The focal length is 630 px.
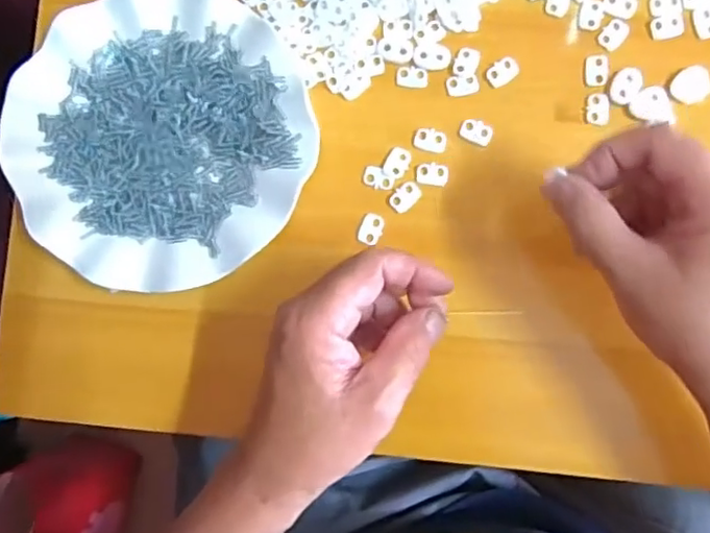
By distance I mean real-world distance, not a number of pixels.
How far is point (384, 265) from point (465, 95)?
0.144m

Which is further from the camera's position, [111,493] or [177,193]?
[111,493]

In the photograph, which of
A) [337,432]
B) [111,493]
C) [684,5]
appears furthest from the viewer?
[111,493]

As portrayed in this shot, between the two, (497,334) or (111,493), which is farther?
(111,493)

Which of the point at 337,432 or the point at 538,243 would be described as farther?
the point at 538,243

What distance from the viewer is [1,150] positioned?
383 mm

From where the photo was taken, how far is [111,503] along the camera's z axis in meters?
0.808

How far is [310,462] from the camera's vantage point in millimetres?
293

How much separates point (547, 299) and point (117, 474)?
64.9 cm

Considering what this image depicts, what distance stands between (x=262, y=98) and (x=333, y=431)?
0.202 m

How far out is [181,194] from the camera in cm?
39.0

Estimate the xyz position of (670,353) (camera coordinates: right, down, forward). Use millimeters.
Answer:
(145, 39, 289)

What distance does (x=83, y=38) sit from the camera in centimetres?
39.0

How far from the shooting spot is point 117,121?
38.9 centimetres

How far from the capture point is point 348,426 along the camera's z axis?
0.946 feet

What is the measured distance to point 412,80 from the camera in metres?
0.387

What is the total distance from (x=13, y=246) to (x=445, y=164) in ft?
0.916

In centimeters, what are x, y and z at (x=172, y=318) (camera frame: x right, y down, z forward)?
(-11.2, 3.1, 39.6)

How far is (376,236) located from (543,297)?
0.109m

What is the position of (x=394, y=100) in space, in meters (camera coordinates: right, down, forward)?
(0.025, -0.105, 0.390)

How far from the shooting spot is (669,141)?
27.3 centimetres

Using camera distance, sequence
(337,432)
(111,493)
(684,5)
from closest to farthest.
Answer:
(337,432) → (684,5) → (111,493)

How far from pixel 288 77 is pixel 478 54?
0.118 meters
